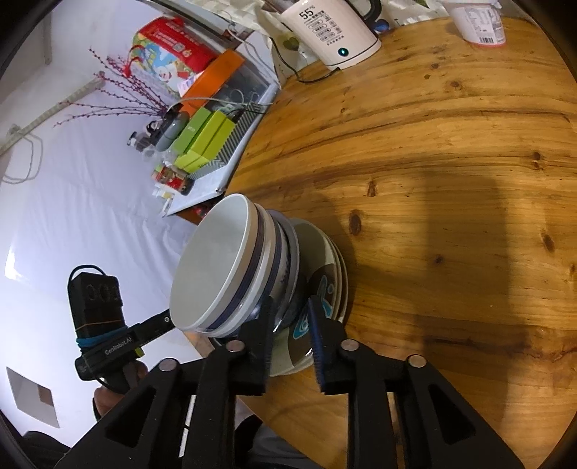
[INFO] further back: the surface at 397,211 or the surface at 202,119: surface at 202,119
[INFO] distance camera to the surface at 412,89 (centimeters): 20
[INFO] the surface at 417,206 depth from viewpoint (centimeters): 16
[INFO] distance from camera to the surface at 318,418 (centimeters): 14
